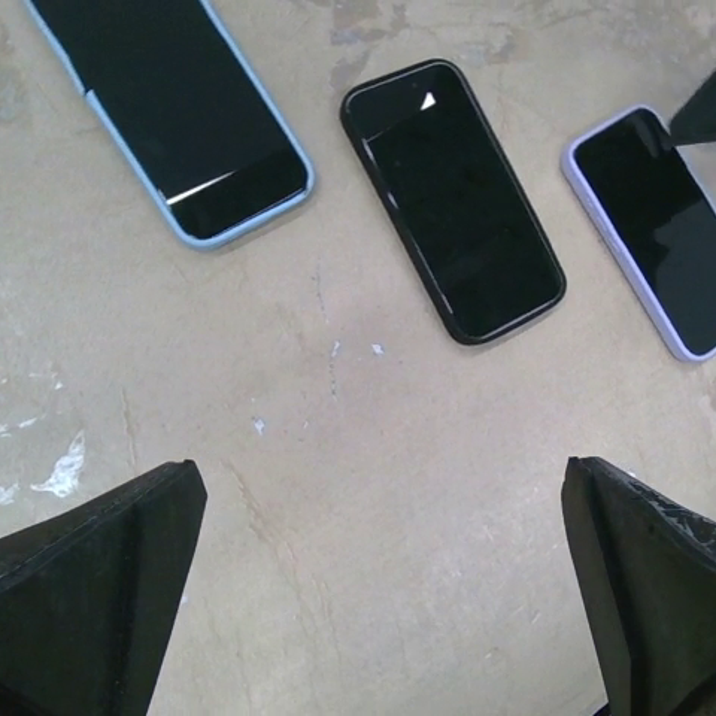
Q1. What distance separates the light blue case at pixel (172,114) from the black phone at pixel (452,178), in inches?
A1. 5.7 in

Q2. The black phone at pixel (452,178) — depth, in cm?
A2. 34.6 cm

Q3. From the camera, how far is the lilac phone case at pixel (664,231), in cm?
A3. 38.2 cm

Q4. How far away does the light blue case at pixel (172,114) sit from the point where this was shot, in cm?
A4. 30.5 cm

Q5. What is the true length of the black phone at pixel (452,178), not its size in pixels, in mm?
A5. 153 mm

